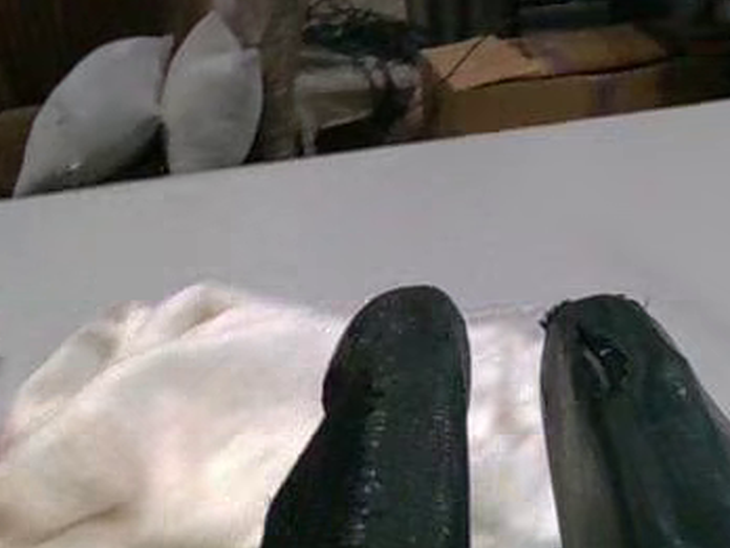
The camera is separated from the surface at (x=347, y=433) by 7.0 cm.
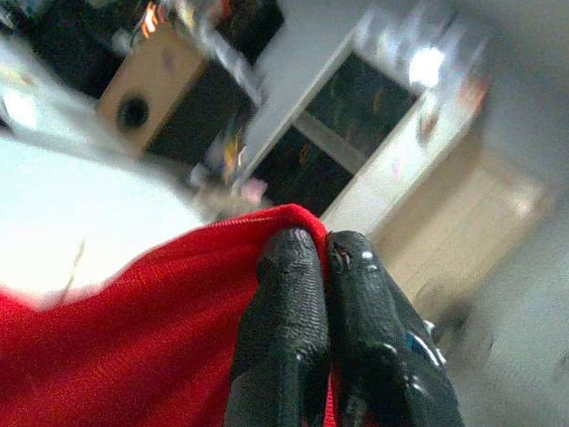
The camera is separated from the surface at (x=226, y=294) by 10.3 cm.
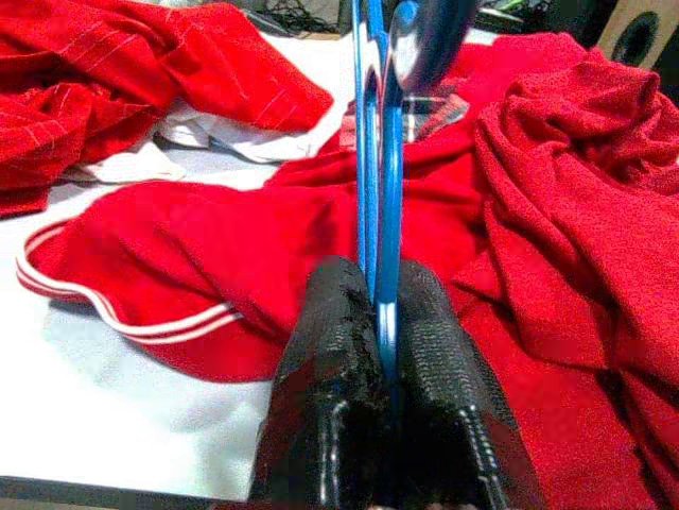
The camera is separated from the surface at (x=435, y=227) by 18.4 cm.
